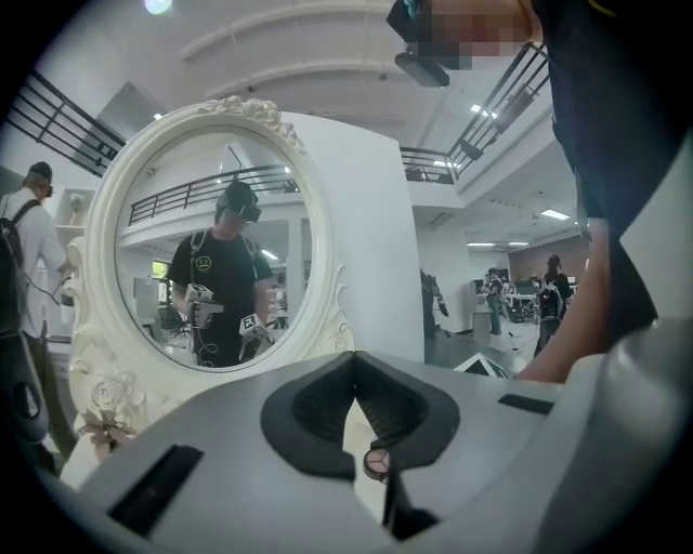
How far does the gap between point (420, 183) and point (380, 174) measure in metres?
2.31

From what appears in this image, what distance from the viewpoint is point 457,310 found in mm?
3797

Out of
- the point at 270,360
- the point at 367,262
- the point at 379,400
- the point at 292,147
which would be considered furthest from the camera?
the point at 367,262

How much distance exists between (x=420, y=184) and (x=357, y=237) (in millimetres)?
2598

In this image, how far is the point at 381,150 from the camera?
2.790 ft

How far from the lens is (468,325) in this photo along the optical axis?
3.78 meters

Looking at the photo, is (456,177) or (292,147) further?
(456,177)

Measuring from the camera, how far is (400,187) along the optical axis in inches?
32.94

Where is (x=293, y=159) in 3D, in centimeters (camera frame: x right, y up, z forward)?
(-15.6, 33.6, 40.2)

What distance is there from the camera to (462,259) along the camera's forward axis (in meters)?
3.89

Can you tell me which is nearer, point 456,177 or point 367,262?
point 367,262

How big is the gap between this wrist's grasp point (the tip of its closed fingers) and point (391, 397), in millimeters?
43

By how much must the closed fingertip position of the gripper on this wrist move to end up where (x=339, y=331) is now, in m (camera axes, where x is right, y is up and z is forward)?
(-0.033, -0.110, 0.349)

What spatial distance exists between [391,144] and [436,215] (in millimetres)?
2857

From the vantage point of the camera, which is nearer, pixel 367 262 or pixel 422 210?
pixel 367 262

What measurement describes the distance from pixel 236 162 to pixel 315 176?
0.23m

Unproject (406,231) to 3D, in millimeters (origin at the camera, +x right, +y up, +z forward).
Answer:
(307, 234, 815)

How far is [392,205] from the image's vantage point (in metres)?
0.82

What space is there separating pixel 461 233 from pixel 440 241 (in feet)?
2.69

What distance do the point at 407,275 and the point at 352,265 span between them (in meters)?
0.28

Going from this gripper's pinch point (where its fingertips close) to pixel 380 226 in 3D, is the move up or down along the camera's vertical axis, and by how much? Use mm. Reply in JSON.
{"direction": "up", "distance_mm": 299}

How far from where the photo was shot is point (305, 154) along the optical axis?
41.0cm

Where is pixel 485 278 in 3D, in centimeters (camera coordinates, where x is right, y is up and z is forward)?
(375.7, -8.5, 370.4)

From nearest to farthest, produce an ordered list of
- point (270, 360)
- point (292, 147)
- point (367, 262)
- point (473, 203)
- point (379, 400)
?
point (379, 400) < point (270, 360) < point (292, 147) < point (367, 262) < point (473, 203)

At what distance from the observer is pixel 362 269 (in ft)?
2.48

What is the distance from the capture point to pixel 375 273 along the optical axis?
765 mm

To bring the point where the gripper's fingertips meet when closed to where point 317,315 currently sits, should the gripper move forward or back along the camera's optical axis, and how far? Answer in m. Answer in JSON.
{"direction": "forward", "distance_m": 0.290}
